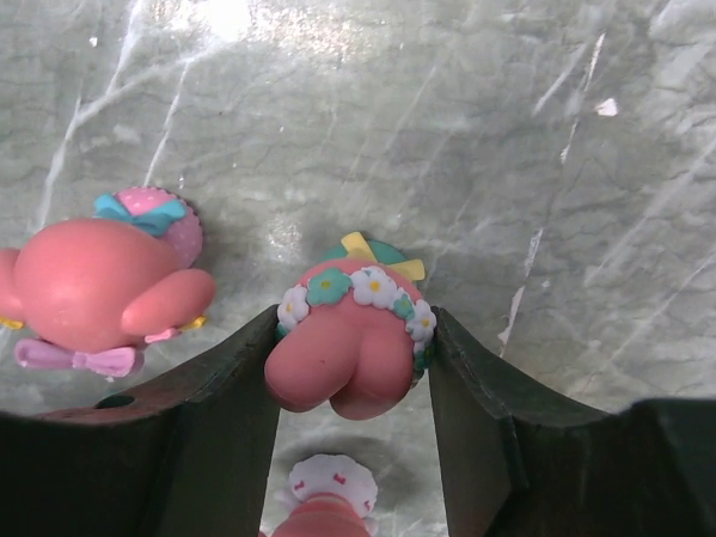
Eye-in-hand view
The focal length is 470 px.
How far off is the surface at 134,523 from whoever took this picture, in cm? 6.3 centimeters.
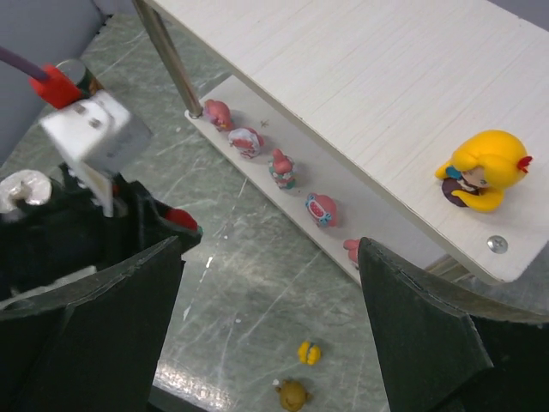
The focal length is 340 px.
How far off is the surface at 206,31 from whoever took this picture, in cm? 30.2 centimeters.
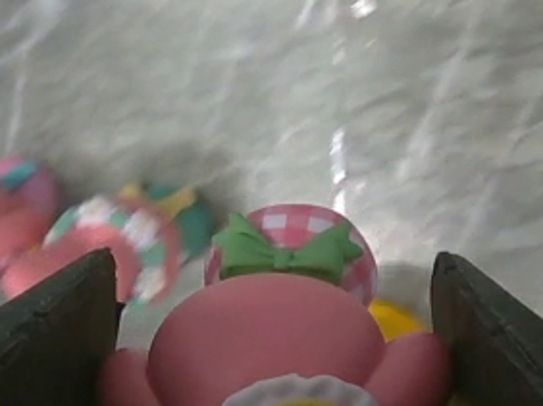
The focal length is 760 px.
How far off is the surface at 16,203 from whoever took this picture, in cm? 27.4 centimeters.
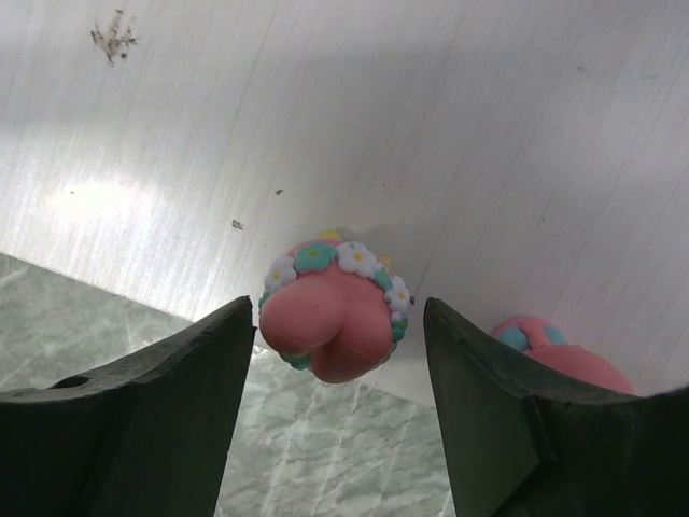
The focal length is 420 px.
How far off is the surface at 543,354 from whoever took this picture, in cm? 14.0 centimeters.
